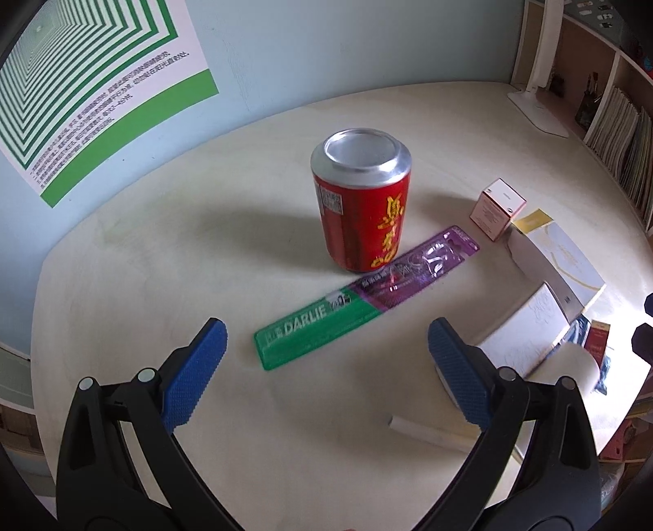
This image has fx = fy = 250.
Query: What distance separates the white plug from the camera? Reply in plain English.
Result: The camera can't see the white plug from here.
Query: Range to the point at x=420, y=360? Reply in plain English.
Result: Maybe 18.1cm.
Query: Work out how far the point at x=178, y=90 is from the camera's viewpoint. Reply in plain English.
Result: 29.3cm or so.
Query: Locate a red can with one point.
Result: x=363, y=206
